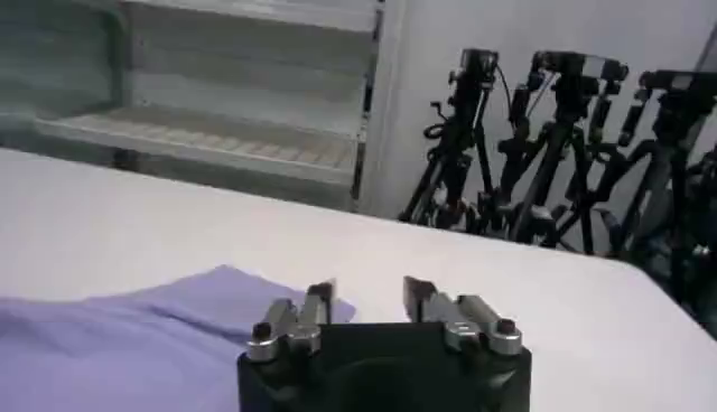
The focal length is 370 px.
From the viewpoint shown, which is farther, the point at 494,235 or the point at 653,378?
the point at 494,235

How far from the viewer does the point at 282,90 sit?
1.255 meters

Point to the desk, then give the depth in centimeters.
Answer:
[134,213], 48.2 centimeters

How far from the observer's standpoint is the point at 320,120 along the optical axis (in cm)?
127.4

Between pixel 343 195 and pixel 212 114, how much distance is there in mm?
550

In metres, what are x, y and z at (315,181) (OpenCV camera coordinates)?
(-0.169, -0.110, 1.316)

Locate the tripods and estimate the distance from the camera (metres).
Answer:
[560, 146], 0.983 metres

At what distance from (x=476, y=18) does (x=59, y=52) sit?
1.293 m

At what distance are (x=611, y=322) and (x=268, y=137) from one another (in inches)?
40.08

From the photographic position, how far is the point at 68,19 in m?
1.076

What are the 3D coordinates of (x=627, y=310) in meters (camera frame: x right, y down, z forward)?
(0.302, 0.111, 0.419)

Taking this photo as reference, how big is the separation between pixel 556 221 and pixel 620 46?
67.9 centimetres

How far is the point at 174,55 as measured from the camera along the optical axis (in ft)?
4.145

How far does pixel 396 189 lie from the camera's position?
1417mm

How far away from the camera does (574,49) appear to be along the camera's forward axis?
1267 millimetres

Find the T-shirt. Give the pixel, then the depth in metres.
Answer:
[147,336], 0.296 metres

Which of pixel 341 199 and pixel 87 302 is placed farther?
pixel 341 199

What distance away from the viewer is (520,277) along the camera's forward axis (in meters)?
0.457

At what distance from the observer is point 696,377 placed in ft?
1.094

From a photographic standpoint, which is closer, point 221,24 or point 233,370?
point 233,370
